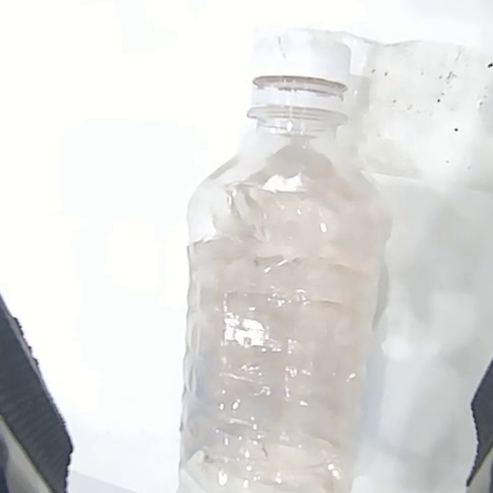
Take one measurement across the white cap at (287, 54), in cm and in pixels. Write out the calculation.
Actual span: about 2.8 cm
Opposite edges: (254, 51), (349, 60)
Span in the image = sqrt((349 - 254)^2 + (60 - 51)^2) = 95 px
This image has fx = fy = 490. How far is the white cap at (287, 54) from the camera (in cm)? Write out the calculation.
Distance = focal length * actual span / span in the image = 490 * 2.8 / 95 = 14.4 cm
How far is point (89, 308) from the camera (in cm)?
22.5
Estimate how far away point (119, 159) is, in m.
0.203
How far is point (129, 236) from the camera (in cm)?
21.1
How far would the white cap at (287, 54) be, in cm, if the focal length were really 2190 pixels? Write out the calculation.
Distance = focal length * actual span / span in the image = 2190 * 2.8 / 95 = 64.5 cm
